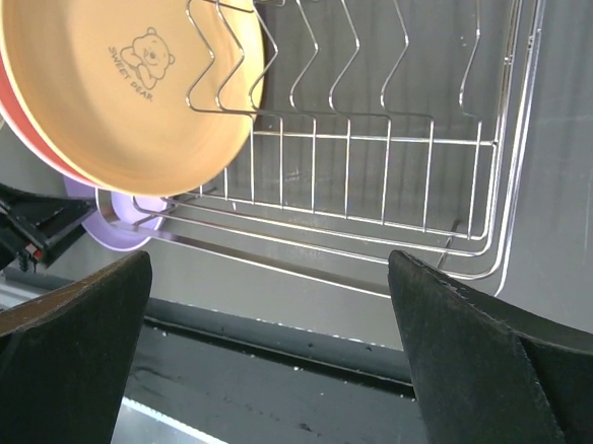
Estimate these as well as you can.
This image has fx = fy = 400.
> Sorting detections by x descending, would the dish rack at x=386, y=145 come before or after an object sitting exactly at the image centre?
before
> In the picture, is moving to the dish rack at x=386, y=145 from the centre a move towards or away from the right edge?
towards
